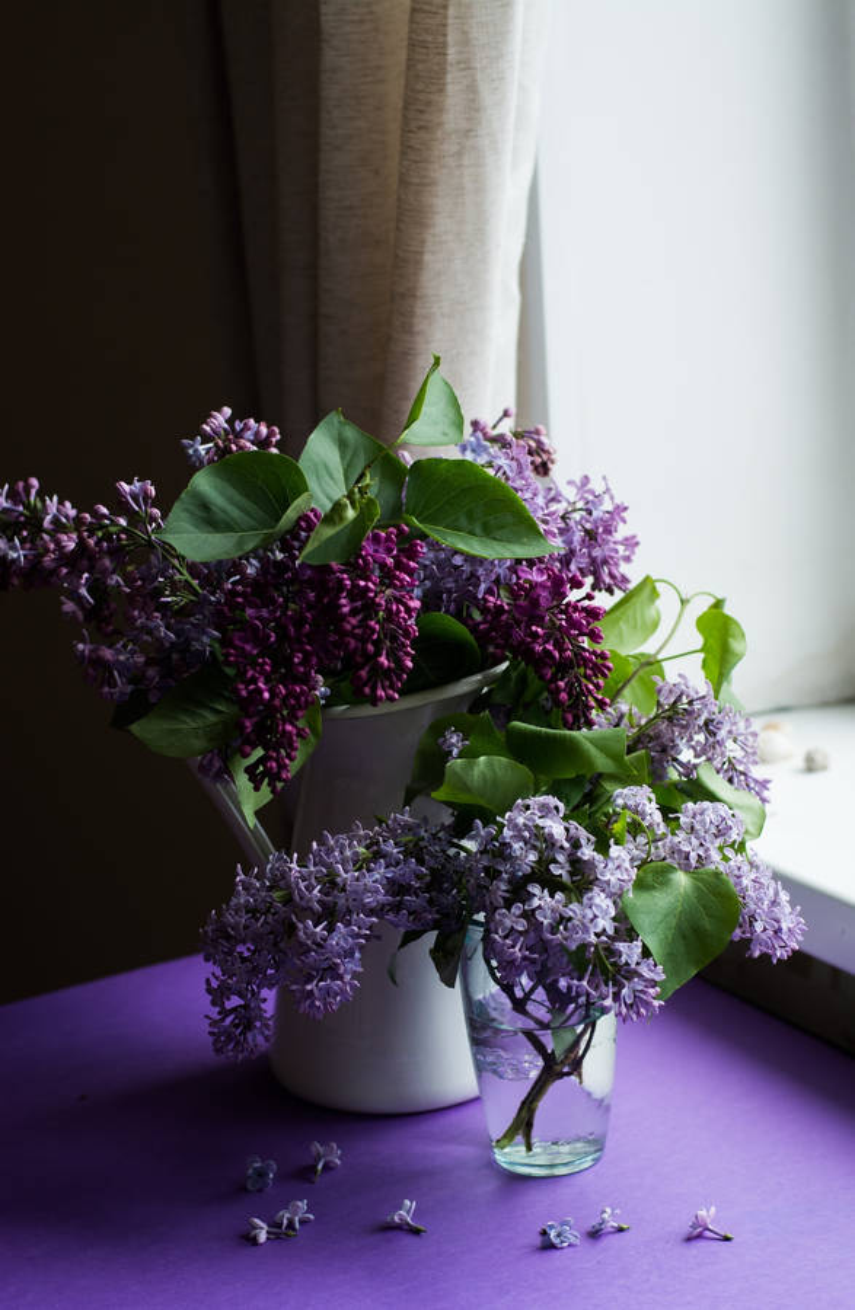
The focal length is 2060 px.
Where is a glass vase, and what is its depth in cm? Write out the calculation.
Location: (536, 1074)
Edges: (469, 929), (580, 1168)
Size in the image = sqrt((580 - 469)**2 + (1168 - 929)**2) = 264 px
Actual size ~ 13.3 cm
Depth = focal length * actual size / size in the image = 2060 * 13.3 / 264 = 103.8 cm
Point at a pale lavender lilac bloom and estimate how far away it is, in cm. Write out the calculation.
Location: (694, 735)
Edges: (612, 705), (768, 782)
Size in the image = sqrt((768 - 612)**2 + (782 - 705)**2) = 174 px
Actual size ~ 8.6 cm
Depth = focal length * actual size / size in the image = 2060 * 8.6 / 174 = 101.8 cm
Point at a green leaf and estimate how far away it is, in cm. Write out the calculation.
Location: (236, 505)
Edges: (165, 540), (302, 473)
Size in the image = sqrt((302 - 165)**2 + (540 - 473)**2) = 153 px
Actual size ~ 7.1 cm
Depth = focal length * actual size / size in the image = 2060 * 7.1 / 153 = 95.6 cm
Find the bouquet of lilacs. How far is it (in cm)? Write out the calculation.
Location: (538, 805)
Edges: (252, 1050), (683, 596)
Size in the image = sqrt((683 - 252)**2 + (1050 - 596)**2) = 626 px
Actual size ~ 29.5 cm
Depth = focal length * actual size / size in the image = 2060 * 29.5 / 626 = 97.1 cm
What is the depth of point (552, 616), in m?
0.969
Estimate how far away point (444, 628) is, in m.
1.025
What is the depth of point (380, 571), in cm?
94.5
